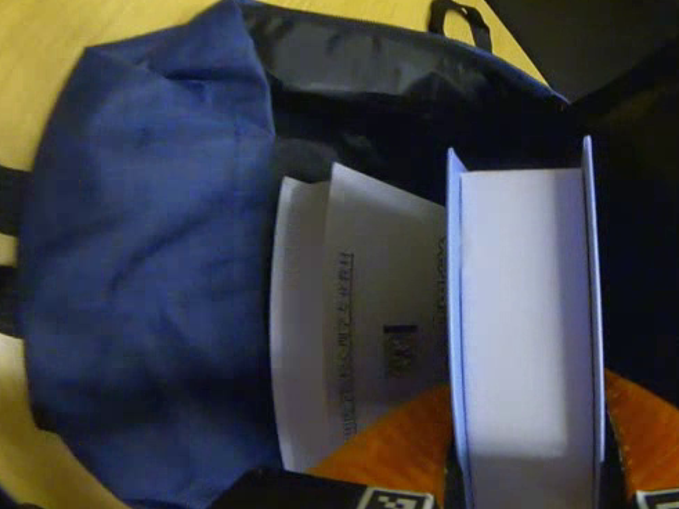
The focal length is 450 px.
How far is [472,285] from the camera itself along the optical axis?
107 mm

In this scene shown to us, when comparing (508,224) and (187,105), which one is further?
(187,105)

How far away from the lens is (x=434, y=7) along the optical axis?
333 millimetres

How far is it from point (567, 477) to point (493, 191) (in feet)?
0.287

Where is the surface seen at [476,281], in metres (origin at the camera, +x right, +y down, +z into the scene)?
(0.034, 0.008, 0.107)

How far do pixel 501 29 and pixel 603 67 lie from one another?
0.143m

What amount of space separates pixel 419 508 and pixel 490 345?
5.0cm

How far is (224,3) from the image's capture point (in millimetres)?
168

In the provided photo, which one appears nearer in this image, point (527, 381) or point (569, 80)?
point (527, 381)

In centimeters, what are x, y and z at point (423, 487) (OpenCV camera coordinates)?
(1.2, 5.7, 8.4)

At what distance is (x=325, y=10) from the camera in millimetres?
248

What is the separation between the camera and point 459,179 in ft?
0.366

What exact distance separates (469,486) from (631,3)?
1.709ft

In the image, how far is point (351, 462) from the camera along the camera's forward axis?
0.319 ft

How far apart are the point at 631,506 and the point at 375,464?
57mm

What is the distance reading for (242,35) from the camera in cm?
16.3

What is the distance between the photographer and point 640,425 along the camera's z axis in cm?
8.7

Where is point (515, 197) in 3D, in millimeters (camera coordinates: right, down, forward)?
(44, -16, 105)

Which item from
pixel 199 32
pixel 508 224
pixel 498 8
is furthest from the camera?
pixel 498 8

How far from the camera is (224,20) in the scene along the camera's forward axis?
0.530 feet

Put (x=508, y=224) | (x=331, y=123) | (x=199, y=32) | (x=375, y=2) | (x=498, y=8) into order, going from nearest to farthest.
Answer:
(x=508, y=224), (x=199, y=32), (x=331, y=123), (x=375, y=2), (x=498, y=8)

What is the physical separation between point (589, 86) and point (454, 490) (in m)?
0.566

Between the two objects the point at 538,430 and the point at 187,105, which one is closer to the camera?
the point at 538,430
